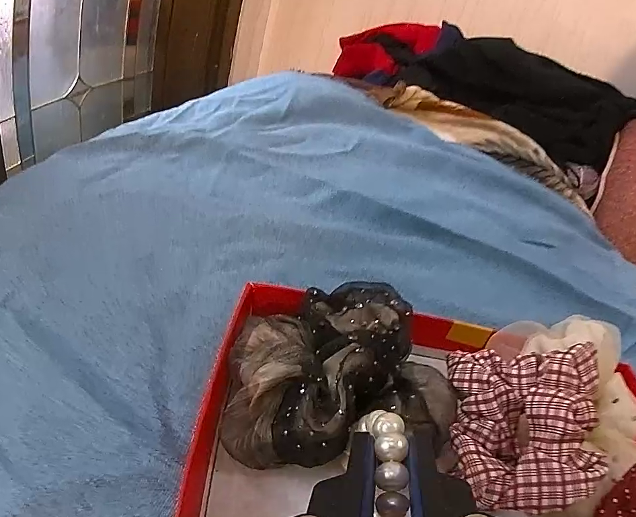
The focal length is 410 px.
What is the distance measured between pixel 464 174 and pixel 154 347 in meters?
0.38

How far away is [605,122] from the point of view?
1.706 feet

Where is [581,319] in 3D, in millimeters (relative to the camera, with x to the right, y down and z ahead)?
(163, 33, 218)

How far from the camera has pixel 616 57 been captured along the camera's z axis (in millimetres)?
572

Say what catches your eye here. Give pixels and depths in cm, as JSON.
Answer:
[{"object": "pearls", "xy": [391, 479], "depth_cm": 9.7}, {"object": "blue bed", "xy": [58, 291], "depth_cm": 22.3}, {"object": "tray", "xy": [193, 472], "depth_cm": 13.3}, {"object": "black scrunchie", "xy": [327, 378], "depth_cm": 14.7}]

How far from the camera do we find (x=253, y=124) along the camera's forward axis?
463 mm

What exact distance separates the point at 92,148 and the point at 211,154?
5.31 inches

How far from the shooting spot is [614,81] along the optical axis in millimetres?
595

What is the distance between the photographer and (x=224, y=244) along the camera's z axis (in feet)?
0.93

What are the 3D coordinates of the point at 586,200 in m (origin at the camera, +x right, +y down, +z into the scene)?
(0.391, -0.105, 0.521)

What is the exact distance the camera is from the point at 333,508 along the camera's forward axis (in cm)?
7.9

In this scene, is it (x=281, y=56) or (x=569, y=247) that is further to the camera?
(x=281, y=56)

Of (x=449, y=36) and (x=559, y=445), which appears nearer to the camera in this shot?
(x=559, y=445)

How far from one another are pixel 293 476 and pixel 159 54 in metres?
0.89

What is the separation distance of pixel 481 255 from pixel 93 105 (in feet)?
2.51

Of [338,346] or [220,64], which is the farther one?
[220,64]

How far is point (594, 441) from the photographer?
0.16m

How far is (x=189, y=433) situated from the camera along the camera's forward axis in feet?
0.56
